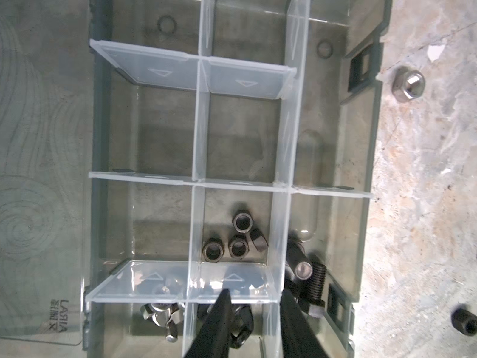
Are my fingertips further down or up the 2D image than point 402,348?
up
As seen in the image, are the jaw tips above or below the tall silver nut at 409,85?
below
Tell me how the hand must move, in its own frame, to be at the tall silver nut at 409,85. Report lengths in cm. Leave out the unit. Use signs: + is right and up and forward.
14.9, 8.0, 14.6
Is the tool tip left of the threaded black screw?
yes
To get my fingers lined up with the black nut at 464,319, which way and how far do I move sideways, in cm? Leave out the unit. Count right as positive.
22.3
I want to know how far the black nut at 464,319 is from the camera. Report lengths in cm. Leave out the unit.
21.1
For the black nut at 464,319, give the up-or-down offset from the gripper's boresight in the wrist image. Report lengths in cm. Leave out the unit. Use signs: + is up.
-12.7
